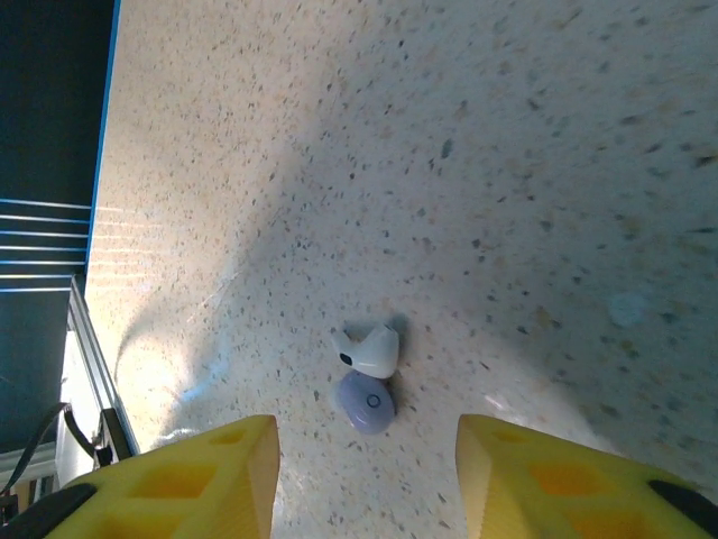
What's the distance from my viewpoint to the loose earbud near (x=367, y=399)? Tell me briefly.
The depth is 13.7 cm.
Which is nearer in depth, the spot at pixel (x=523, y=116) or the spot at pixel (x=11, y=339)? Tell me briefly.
The spot at pixel (x=523, y=116) is closer.
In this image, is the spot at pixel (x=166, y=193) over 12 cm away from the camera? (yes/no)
Yes
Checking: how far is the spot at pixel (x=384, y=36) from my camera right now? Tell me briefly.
14.6 cm from the camera.
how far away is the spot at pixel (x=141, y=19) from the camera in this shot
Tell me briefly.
Roughly 33.5 cm.
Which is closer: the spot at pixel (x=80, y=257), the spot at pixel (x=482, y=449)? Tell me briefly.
The spot at pixel (x=482, y=449) is nearer.
